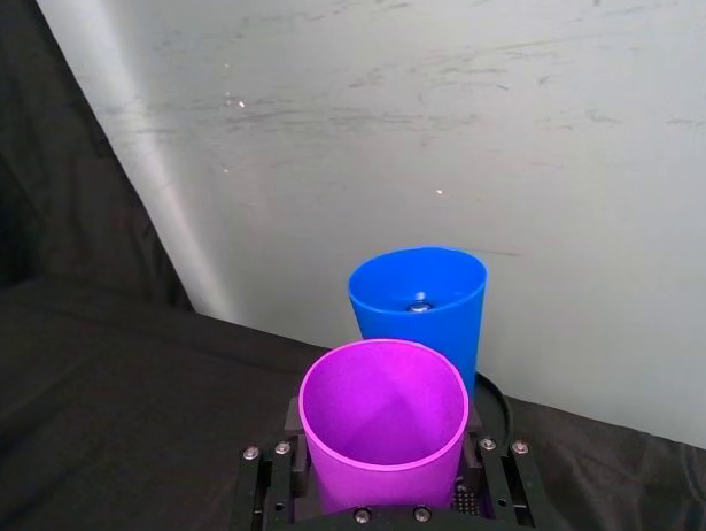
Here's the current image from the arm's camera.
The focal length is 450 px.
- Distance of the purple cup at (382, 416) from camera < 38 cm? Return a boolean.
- true
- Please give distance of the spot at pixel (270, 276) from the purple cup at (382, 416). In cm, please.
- 78.7 cm
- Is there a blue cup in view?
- Yes, there is.
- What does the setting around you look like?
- There is a scuffed, light grey surface with dark black fabric beside and below it.
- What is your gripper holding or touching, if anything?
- A purple cup
